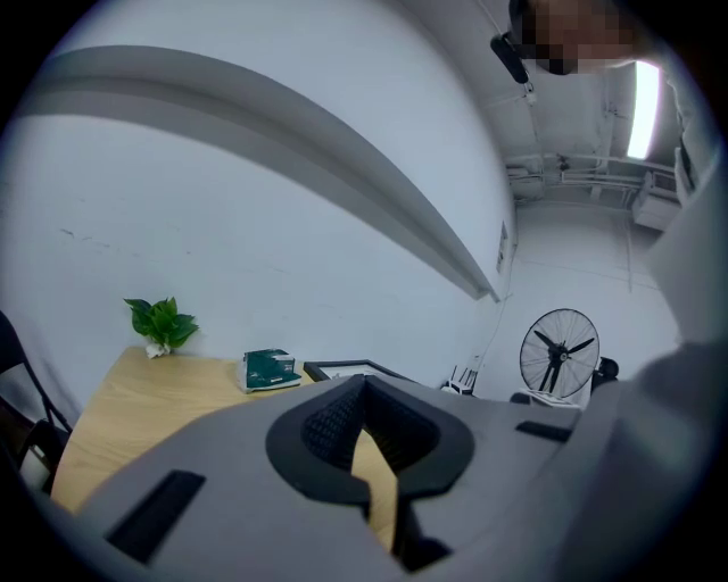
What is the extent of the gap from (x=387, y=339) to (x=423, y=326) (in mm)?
341

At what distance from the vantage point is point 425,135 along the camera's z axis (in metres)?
0.544

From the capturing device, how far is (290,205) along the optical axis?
47.2 centimetres

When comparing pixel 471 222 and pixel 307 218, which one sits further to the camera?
pixel 471 222

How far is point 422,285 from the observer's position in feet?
3.205

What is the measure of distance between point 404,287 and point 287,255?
23.18 inches

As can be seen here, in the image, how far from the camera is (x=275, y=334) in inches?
20.56

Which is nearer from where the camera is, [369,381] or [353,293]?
[369,381]

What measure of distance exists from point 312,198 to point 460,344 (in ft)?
6.242

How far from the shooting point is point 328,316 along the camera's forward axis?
0.634m

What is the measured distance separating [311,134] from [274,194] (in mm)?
226

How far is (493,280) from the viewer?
1.464m

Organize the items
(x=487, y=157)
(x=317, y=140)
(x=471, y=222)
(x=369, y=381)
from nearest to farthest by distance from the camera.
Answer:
(x=369, y=381)
(x=317, y=140)
(x=471, y=222)
(x=487, y=157)

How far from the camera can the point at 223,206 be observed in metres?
0.360

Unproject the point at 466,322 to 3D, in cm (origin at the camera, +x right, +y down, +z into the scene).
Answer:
(109.9, 33.2, 165.5)

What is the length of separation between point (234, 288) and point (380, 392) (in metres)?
0.509

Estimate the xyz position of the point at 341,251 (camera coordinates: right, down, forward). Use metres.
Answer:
(-0.080, -0.145, 0.615)

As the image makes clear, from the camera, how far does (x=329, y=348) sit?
662 millimetres

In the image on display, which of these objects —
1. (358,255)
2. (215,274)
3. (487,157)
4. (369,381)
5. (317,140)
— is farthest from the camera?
(487,157)

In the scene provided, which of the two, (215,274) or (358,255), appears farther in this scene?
(358,255)

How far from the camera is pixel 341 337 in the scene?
2.268 ft

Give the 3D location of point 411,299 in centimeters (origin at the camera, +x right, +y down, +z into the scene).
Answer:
(26.3, 4.6, 93.1)

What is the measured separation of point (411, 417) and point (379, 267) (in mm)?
695
